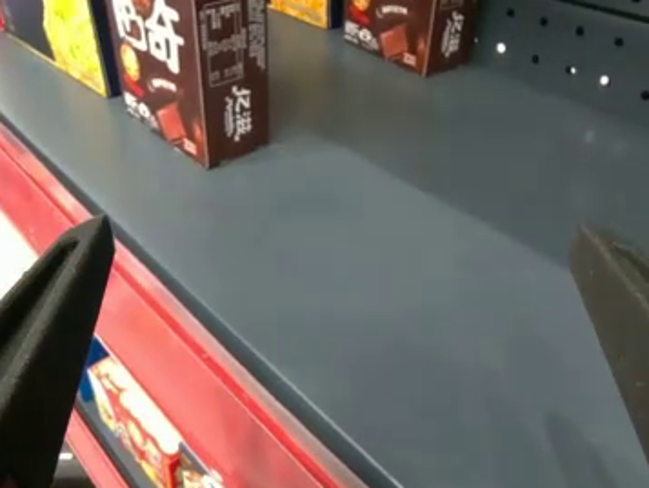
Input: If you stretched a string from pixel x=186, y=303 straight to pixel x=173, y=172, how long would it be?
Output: 3.8 in
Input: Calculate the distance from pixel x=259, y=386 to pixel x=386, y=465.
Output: 2.2 in
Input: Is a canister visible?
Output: no
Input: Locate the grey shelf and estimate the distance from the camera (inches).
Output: x=413, y=294, 10.0 in
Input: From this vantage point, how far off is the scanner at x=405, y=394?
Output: not visible
